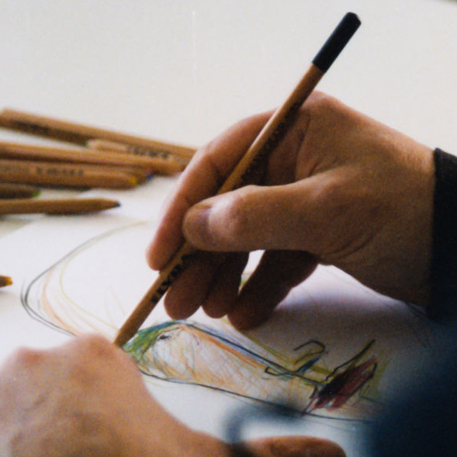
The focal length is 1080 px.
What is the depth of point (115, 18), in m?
0.572
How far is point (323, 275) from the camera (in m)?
0.469
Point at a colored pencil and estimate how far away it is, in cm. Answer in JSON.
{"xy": [247, 166], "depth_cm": 43.5}
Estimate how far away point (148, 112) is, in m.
0.572
